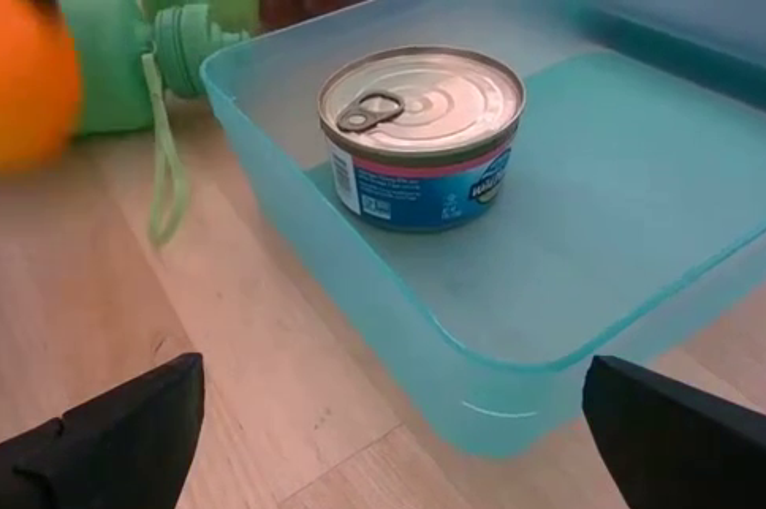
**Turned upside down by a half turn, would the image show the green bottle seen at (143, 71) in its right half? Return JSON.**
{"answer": "yes"}

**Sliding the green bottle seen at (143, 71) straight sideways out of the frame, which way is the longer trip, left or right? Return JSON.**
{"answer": "right"}

